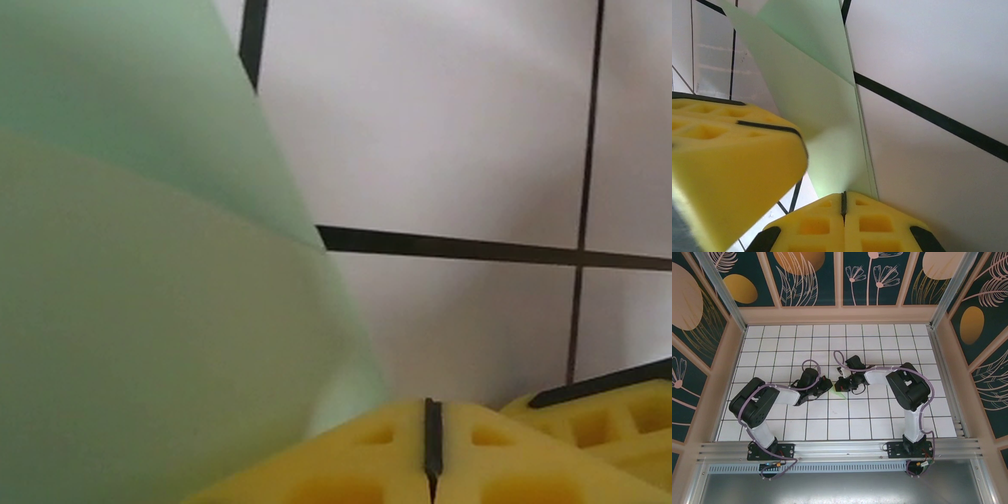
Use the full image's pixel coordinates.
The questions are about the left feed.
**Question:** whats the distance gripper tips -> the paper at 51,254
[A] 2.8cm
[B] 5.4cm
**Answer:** B

